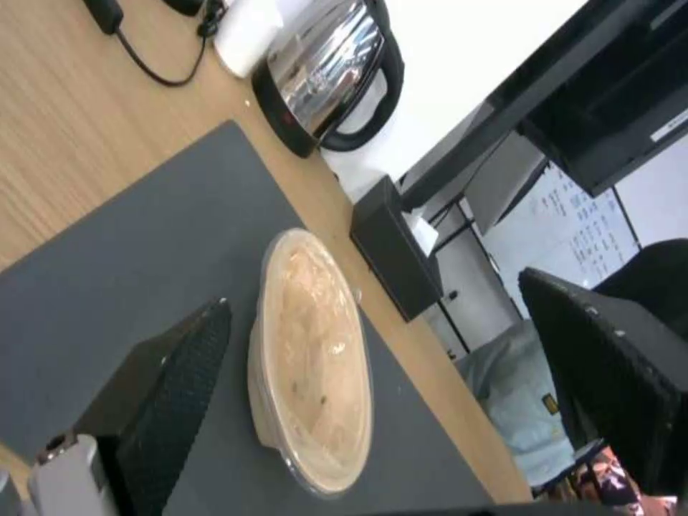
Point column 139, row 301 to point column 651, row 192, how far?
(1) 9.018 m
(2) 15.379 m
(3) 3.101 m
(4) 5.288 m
(3)
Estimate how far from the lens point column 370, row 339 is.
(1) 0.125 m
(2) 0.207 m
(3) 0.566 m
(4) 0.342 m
(3)
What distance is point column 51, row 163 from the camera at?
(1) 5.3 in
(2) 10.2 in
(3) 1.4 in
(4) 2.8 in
(2)
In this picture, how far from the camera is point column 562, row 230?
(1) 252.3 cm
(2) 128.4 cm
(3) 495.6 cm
(1)
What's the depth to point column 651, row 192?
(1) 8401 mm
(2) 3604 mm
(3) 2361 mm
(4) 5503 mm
(3)
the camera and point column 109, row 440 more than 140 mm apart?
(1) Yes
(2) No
(2)
